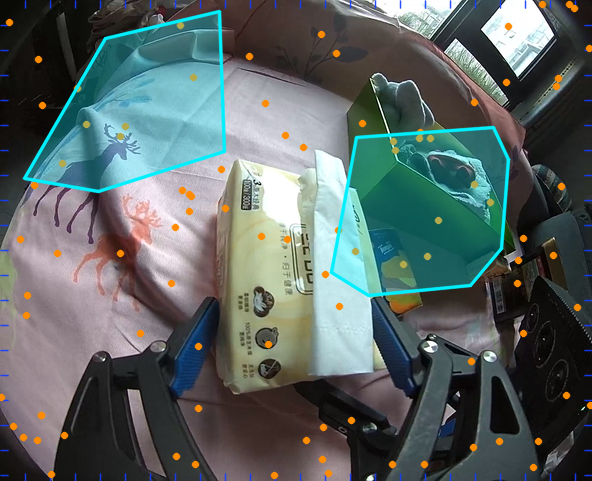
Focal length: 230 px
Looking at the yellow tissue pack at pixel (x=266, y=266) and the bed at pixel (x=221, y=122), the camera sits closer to the yellow tissue pack.
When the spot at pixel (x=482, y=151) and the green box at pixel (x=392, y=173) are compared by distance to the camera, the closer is the green box at pixel (x=392, y=173).
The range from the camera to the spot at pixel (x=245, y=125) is 8.1 inches.
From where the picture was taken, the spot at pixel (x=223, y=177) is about 6.8 inches away.
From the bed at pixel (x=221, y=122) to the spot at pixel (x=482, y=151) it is 24.4 inches.
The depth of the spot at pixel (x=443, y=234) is 8.7 inches.
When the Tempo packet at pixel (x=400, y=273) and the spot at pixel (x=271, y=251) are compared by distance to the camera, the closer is the spot at pixel (x=271, y=251).
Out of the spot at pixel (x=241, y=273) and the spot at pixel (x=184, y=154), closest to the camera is the spot at pixel (x=241, y=273).
